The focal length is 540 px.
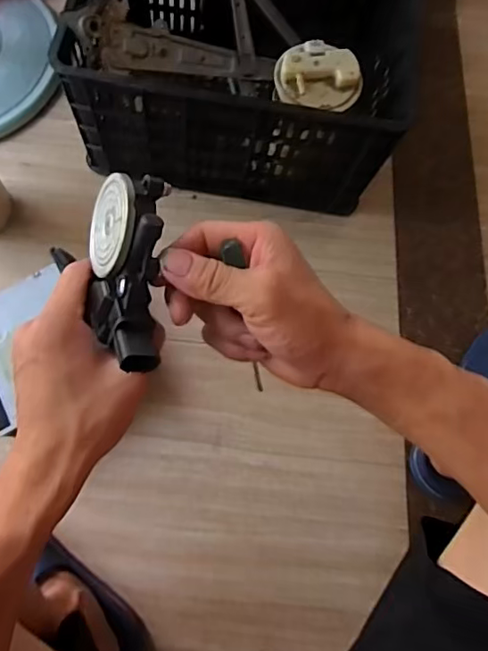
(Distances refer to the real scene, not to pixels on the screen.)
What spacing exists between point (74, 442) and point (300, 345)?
0.458 ft

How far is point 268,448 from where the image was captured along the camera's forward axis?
32.98 inches

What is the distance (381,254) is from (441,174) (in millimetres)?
194

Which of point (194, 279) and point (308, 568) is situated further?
point (308, 568)

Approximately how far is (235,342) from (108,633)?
0.53 meters

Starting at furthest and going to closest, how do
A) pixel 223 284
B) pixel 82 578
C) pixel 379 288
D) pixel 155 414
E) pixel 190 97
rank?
pixel 379 288 → pixel 155 414 → pixel 82 578 → pixel 190 97 → pixel 223 284

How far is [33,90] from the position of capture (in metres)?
0.89

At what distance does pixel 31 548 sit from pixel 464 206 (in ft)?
2.88

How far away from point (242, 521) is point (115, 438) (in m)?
0.53

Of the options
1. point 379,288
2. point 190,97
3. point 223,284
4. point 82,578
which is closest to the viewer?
point 223,284

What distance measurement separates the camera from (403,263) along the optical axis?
36.33 inches

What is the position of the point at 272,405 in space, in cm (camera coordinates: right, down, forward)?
(3.9, 11.0, 84.3)

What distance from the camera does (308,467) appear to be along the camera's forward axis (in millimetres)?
840

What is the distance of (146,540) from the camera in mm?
788

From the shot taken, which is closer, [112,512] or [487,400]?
[487,400]

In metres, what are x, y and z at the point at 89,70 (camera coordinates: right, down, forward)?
(-0.202, -0.333, 0.646)

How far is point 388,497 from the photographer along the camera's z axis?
2.741ft

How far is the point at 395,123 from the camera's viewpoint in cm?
70.3

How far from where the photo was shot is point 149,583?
77.8 cm

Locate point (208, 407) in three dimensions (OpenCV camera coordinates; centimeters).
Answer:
(-5.5, 11.2, 82.5)

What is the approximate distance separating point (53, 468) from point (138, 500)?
0.50 metres

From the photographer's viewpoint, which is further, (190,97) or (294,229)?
(294,229)

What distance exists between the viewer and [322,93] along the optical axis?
0.69m
